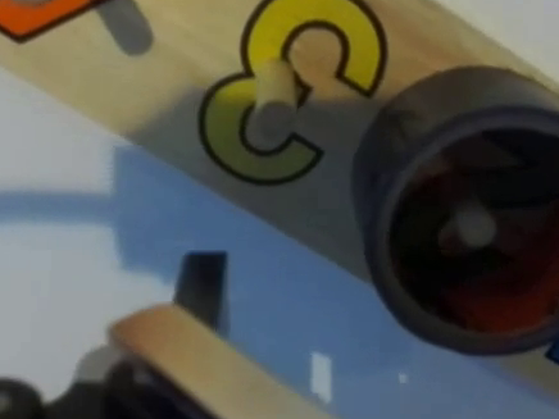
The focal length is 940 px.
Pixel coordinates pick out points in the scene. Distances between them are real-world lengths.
Pixel (x=540, y=336) and pixel (x=353, y=313) sit about 2 inches from each other.
Pixel (x=427, y=72) and pixel (x=260, y=263) sit about 2 inches from each other.
The distance from the camera to pixel (x=540, y=336) is 7 inches.
The z-distance from the camera to pixel (x=214, y=89) is 7 inches.
